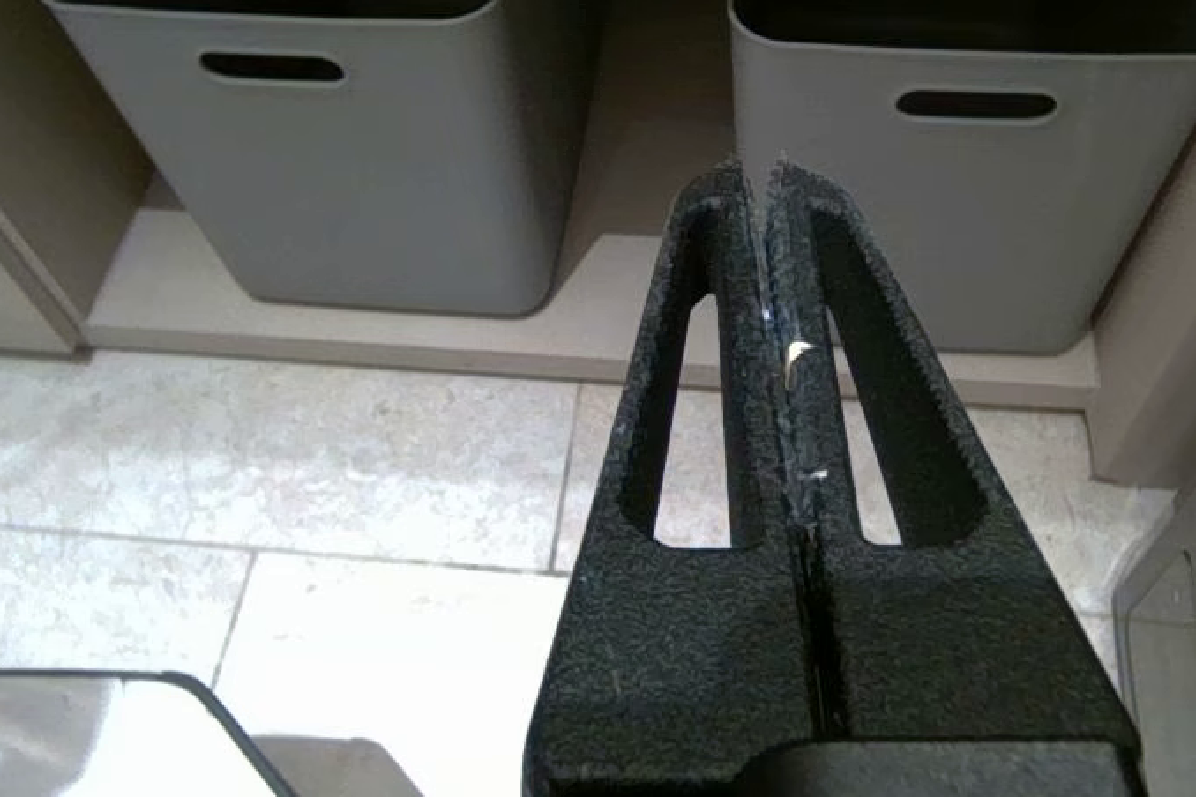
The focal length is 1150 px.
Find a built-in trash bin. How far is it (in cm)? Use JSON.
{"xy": [994, 89], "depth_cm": 56.1}
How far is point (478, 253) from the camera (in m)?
0.74
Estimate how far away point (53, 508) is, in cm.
77.8
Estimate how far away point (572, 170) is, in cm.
82.6
